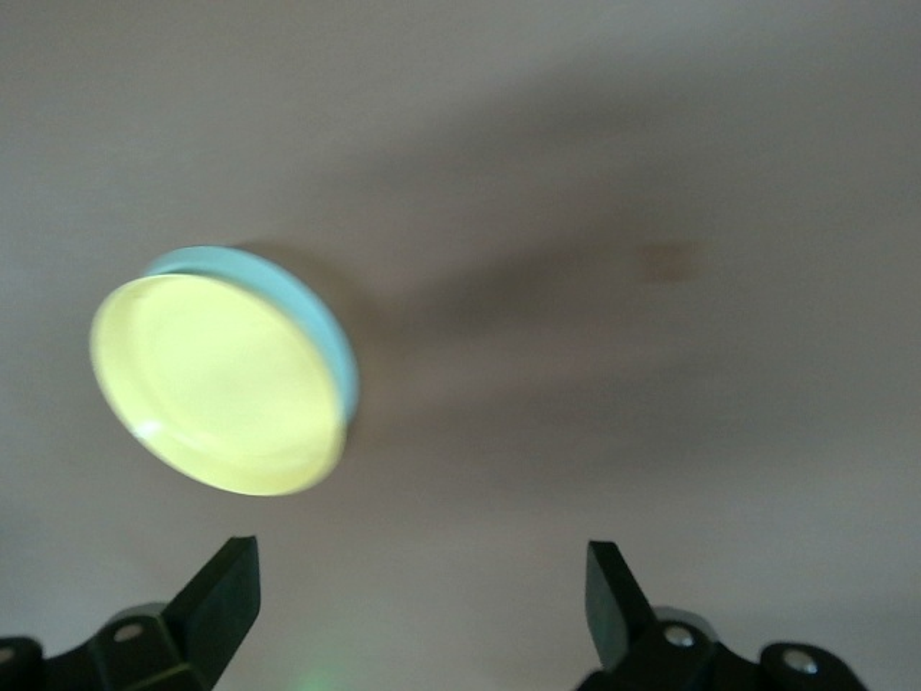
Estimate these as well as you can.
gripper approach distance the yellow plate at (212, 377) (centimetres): 25.0
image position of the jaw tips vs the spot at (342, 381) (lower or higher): lower
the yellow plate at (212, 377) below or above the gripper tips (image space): above
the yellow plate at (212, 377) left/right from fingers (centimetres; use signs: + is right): -17.3
